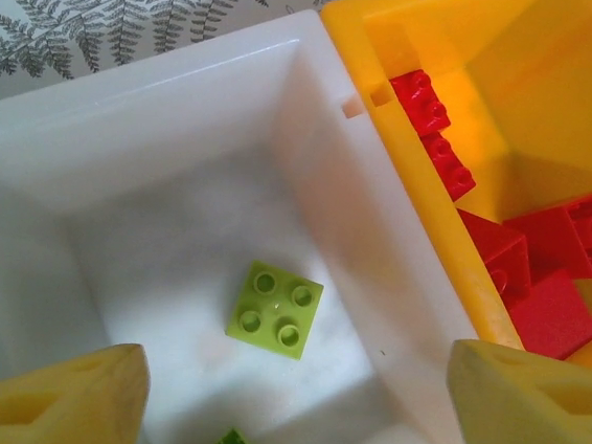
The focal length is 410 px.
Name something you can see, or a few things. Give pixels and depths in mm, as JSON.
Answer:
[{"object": "light green brick", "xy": [276, 310], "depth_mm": 164}, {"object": "white bin", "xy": [160, 116], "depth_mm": 128}]

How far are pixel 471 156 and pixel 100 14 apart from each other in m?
0.201

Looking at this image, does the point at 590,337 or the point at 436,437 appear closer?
the point at 436,437

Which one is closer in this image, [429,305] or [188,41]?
[429,305]

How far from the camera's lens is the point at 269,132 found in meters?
0.179

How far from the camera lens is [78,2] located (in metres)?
0.193

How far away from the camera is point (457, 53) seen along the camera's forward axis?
0.644ft

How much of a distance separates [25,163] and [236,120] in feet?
0.238

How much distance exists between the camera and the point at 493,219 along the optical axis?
210 mm

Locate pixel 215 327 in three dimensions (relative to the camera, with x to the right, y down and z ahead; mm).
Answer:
(-35, 45, 177)

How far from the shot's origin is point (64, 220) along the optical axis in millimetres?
166

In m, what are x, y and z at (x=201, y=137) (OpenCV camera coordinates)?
(-0.037, -0.033, 0.157)

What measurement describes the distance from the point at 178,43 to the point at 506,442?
203 mm

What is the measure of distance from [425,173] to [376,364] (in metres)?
0.101

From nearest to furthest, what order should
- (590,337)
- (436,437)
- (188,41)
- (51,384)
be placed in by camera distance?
(51,384) < (436,437) < (590,337) < (188,41)

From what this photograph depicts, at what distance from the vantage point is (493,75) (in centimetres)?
21.1

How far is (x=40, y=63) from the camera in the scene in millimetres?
185

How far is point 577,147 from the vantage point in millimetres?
186
